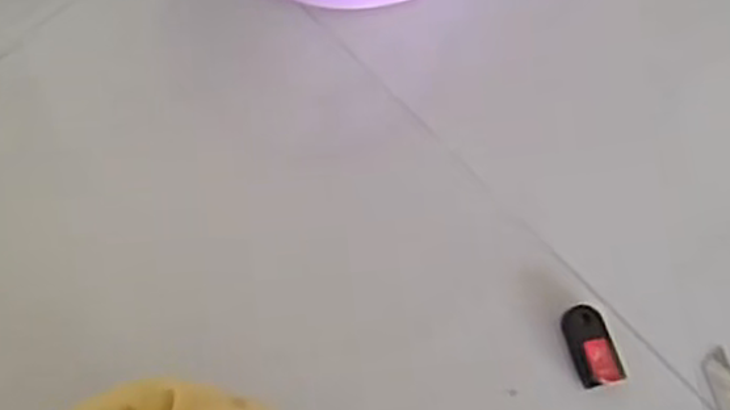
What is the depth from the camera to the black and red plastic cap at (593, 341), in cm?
59.7
